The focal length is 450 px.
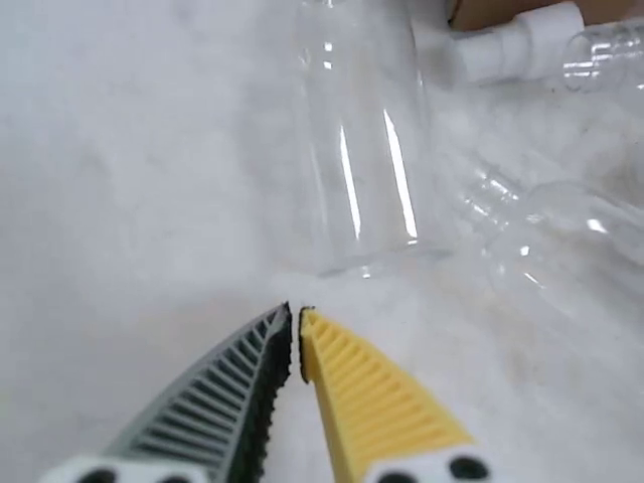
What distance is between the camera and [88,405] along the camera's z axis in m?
0.147

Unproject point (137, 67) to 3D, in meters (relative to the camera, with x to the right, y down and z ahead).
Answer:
(-0.071, -0.068, 0.174)

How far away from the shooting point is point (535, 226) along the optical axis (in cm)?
15.2

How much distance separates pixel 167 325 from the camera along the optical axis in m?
0.152

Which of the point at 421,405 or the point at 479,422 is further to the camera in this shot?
the point at 479,422

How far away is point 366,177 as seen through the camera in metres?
0.160

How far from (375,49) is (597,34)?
7.6cm

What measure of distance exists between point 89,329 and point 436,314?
11.5 cm

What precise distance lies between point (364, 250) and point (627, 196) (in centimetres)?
8.9

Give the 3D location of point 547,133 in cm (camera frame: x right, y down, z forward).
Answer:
(7.8, -3.9, 15.8)

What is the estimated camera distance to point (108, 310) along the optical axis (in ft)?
0.505

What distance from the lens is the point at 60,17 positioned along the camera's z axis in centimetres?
18.2

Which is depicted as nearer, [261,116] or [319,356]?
[319,356]

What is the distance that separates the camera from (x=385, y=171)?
6.28 inches

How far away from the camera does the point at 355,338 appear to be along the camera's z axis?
0.385 feet

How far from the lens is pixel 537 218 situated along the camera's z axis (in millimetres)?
152

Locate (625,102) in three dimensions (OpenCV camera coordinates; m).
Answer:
(0.106, -0.050, 0.159)

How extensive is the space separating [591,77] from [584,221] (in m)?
0.052

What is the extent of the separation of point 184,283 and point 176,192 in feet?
0.108

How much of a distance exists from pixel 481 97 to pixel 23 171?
6.64 inches

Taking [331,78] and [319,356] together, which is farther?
[331,78]
